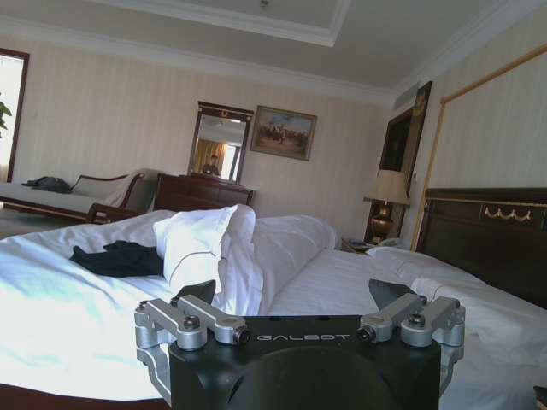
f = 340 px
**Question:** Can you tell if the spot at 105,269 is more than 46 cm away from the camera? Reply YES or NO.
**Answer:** YES

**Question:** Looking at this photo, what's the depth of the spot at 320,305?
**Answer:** 123 cm

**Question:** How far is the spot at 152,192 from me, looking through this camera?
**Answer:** 418 cm

